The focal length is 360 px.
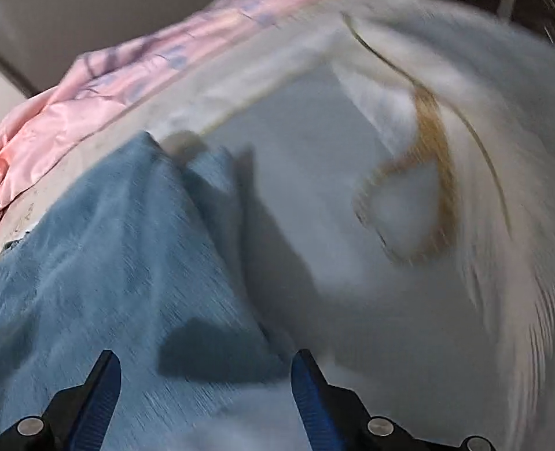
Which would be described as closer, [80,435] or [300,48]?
[80,435]

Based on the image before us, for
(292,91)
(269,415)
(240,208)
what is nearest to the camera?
(269,415)

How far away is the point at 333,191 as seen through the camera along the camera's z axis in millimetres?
198

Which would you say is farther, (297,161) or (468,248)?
(297,161)

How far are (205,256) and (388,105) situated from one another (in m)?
0.15

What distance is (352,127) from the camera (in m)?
0.22

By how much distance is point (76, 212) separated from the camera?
0.849ft

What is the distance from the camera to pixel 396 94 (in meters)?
0.22

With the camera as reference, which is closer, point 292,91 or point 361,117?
point 361,117

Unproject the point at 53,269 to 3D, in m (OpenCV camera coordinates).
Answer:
(-0.163, 0.030, 0.223)

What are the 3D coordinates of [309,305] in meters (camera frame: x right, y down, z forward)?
(0.015, 0.036, 0.161)

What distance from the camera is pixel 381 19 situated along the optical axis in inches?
11.55

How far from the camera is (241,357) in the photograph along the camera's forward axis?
0.14m

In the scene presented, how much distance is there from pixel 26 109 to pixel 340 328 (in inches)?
24.93

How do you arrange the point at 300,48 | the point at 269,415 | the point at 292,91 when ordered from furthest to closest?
the point at 300,48 → the point at 292,91 → the point at 269,415

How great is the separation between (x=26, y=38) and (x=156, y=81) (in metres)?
0.44

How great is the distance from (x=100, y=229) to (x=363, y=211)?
0.533 feet

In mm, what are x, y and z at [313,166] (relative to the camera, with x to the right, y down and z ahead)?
(22, -36, 216)

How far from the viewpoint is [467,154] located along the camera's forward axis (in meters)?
0.17

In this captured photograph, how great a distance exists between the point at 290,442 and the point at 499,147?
0.18 m

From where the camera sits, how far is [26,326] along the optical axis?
18.7 cm

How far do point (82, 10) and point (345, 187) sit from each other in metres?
0.72

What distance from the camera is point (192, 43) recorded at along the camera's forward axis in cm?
43.4
